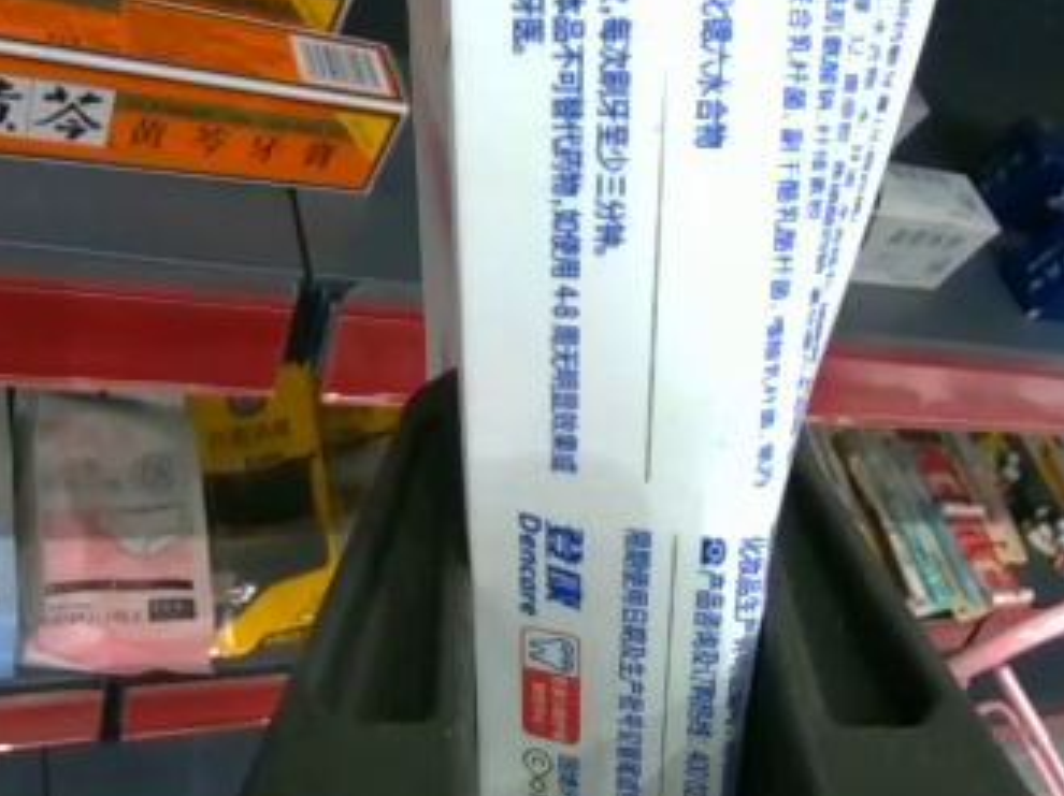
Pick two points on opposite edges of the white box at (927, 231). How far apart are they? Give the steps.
Actual size ~ 5.9 cm
Edge pixels: (920, 288), (936, 173)
Size in pixels = sqrt((936 - 920)**2 + (288 - 173)**2) = 116 px
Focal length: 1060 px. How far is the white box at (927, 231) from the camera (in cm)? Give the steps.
Distance = focal length * actual size / size in pixels = 1060 * 5.9 / 116 = 53.9 cm
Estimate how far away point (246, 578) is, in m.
0.728
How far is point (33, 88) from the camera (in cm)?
33.1
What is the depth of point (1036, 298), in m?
0.606
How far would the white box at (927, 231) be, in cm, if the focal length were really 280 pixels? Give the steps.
Distance = focal length * actual size / size in pixels = 280 * 5.9 / 116 = 14.2 cm
